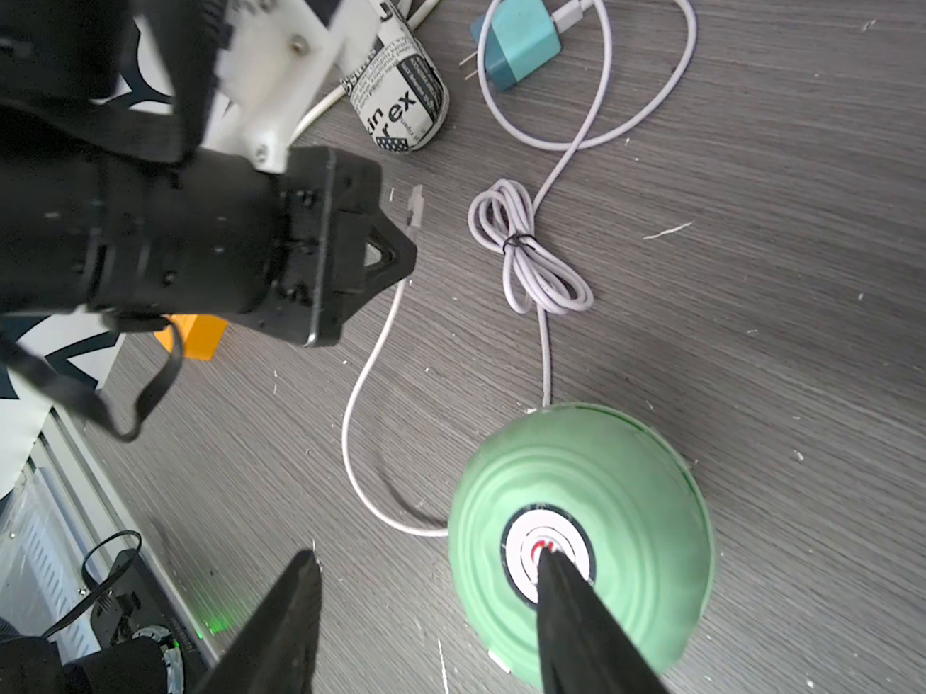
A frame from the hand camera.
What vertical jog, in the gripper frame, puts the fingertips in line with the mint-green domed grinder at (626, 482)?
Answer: The up/down move of the end effector in its own frame that lines it up with the mint-green domed grinder at (626, 482) is 0.8 inches down.
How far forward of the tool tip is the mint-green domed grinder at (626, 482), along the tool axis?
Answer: The mint-green domed grinder at (626, 482) is 1.7 inches ahead.
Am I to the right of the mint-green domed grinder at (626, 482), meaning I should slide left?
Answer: No.
